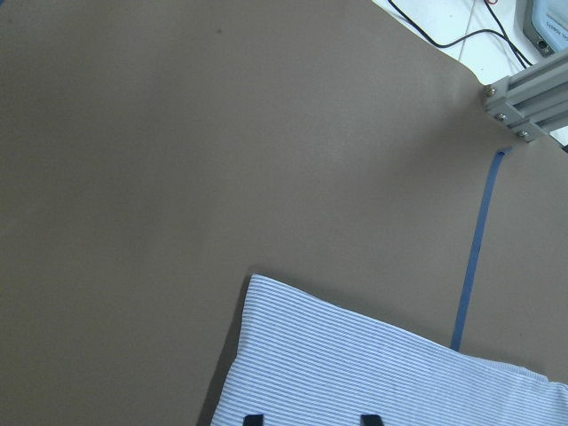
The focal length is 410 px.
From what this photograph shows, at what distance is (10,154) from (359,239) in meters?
0.236

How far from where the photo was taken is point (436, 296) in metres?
0.342

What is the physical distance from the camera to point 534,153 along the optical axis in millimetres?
427

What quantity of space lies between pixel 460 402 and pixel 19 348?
312 mm

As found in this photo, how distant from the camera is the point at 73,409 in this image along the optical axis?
222mm

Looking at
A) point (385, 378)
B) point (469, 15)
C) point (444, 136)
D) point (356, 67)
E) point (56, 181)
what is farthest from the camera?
point (469, 15)

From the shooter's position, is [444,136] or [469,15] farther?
[469,15]

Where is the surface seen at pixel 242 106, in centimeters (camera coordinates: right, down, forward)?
(-3.0, -7.9, 29.8)

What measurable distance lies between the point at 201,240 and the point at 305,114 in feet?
0.420

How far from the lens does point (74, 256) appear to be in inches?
9.27

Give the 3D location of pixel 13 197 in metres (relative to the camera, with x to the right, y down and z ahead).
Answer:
(-0.150, -0.010, 0.228)

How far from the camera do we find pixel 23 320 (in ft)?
0.721

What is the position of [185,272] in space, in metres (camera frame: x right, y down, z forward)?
(-0.063, 0.036, 0.260)

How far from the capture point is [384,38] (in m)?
0.368

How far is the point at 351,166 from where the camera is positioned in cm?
32.9

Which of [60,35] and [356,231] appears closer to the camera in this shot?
[60,35]

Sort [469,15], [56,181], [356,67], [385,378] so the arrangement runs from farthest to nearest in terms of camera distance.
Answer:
1. [469,15]
2. [356,67]
3. [385,378]
4. [56,181]

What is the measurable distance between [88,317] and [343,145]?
0.217 m

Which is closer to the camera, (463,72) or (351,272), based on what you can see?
(351,272)

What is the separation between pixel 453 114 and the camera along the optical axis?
387mm

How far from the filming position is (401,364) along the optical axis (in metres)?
0.313

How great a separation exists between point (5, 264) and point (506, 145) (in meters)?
0.427

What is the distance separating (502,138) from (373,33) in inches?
6.60
